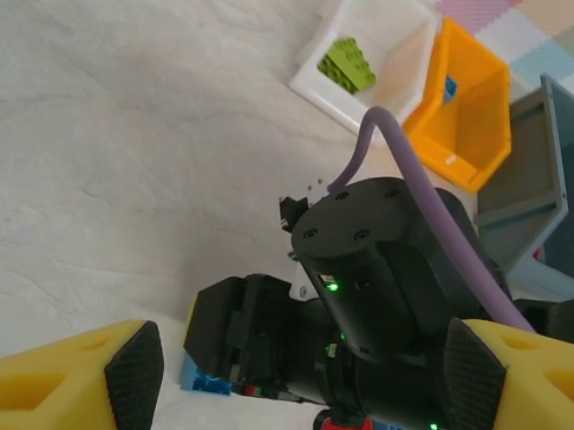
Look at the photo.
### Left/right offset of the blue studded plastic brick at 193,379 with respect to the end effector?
Measured left/right from the fingertips, the blue studded plastic brick at 193,379 sits 7.7 centimetres left.

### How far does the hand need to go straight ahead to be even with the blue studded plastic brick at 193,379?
To be level with the blue studded plastic brick at 193,379, the gripper must still advance 16.1 centimetres.

